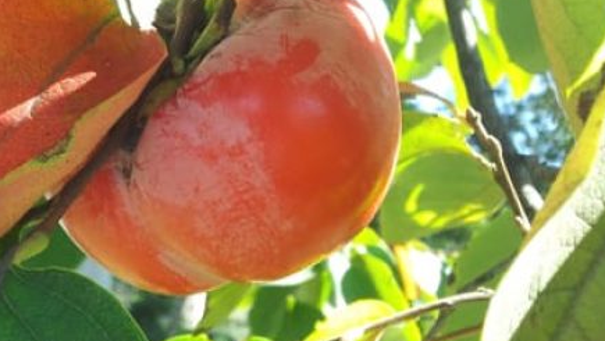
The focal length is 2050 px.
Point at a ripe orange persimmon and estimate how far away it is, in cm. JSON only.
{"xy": [253, 148], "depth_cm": 42.2}
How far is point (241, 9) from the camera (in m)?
0.452
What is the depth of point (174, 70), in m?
0.439
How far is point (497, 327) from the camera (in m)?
0.349
